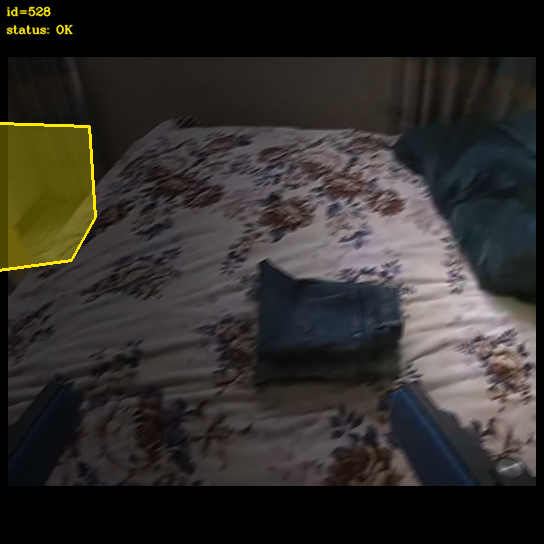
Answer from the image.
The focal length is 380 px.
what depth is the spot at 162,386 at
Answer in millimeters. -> approximately 616mm
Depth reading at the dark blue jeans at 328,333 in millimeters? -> approximately 608mm
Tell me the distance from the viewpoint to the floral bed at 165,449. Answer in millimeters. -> approximately 533mm
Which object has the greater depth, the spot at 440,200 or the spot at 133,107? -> the spot at 133,107
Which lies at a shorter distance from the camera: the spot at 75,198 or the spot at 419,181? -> the spot at 419,181
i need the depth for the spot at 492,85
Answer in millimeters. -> approximately 1224mm
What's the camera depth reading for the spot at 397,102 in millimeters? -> approximately 1342mm
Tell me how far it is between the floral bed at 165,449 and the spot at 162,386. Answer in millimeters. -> approximately 117mm
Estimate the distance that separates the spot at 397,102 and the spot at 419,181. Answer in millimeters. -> approximately 461mm
